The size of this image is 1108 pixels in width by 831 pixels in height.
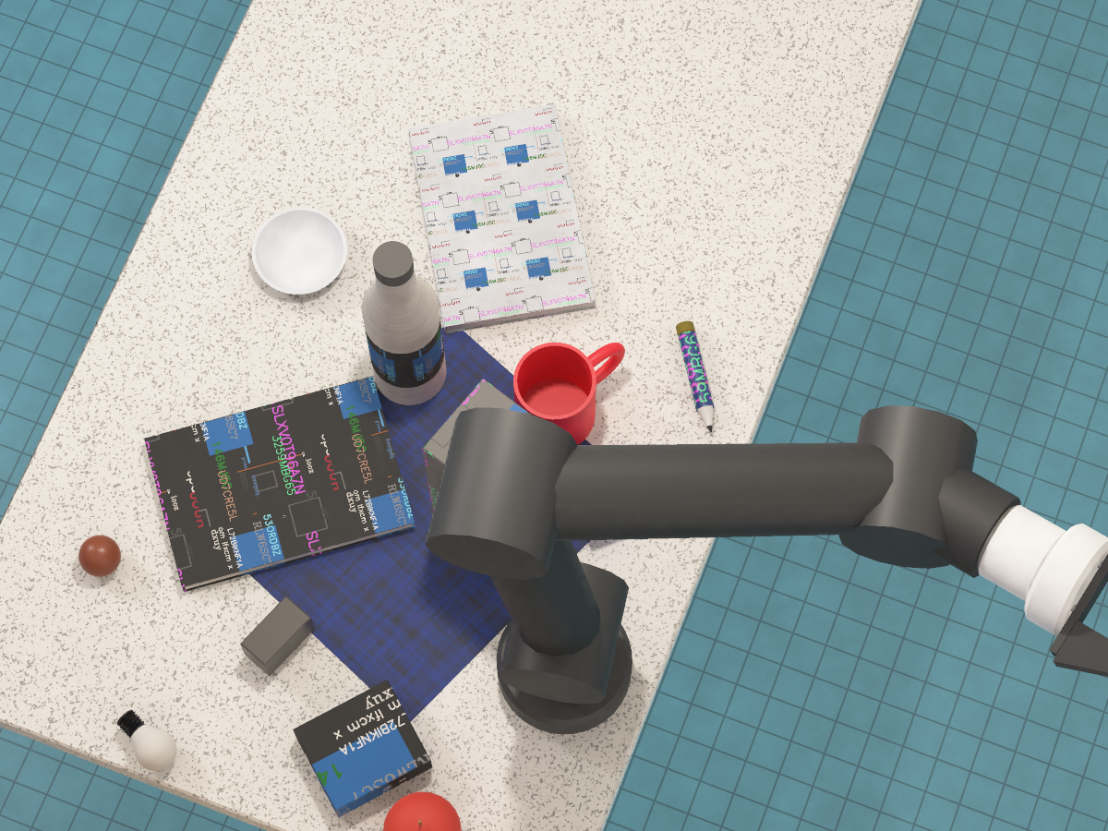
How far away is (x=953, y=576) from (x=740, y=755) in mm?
310

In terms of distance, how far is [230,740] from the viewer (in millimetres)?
2095

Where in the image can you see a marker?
(695, 371)

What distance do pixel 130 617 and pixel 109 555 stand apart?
0.054 metres

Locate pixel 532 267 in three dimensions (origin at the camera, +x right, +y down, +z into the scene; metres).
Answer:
(-0.018, -0.123, 2.217)

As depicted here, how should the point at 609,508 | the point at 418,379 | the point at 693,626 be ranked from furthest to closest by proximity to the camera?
the point at 693,626, the point at 418,379, the point at 609,508

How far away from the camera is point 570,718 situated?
2064 mm

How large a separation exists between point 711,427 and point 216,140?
19.44 inches

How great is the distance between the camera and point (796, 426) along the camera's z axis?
297.8 cm

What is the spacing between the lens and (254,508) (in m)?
2.147

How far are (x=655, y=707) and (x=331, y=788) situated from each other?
0.862 meters

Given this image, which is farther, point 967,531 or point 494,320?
point 494,320

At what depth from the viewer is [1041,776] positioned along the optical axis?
284.0 cm

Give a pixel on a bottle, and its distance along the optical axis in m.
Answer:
(403, 329), 2.050 m

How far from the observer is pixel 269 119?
2283 mm

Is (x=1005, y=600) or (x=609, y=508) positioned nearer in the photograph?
(x=609, y=508)

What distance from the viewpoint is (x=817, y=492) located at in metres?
1.772

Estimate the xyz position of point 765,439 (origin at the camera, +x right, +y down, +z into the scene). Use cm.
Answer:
(23.6, 2.7, 297.3)

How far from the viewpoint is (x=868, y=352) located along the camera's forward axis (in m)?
3.008
